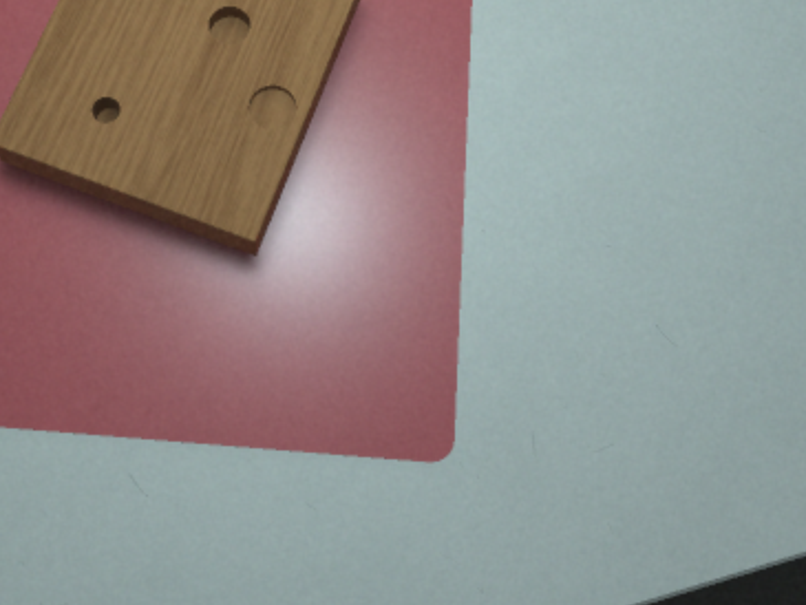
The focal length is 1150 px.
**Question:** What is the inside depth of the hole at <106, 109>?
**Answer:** Roughly 14 millimetres

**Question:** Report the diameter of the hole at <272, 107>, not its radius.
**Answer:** Roughly 23 millimetres

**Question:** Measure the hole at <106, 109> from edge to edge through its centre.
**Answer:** Roughly 14 millimetres

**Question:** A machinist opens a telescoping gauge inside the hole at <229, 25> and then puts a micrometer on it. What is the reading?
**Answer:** Roughly 21 millimetres

